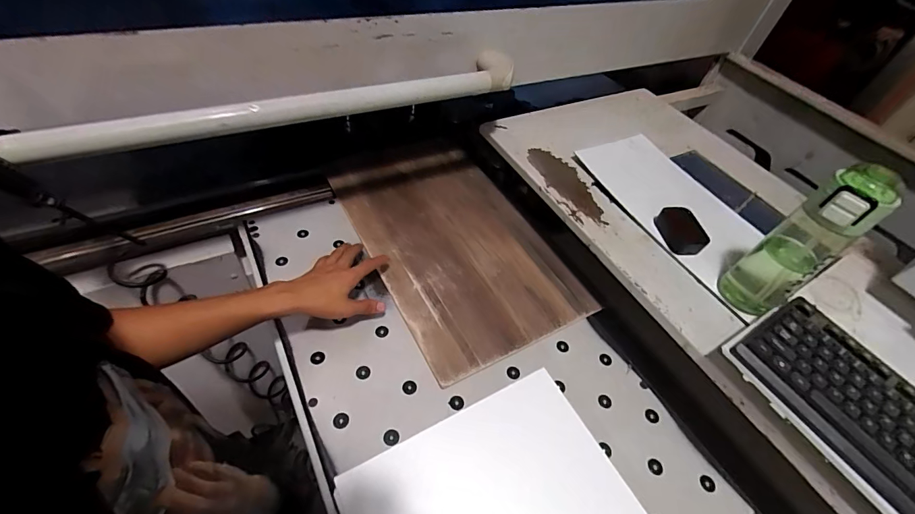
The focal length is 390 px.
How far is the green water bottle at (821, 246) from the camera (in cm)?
50.3
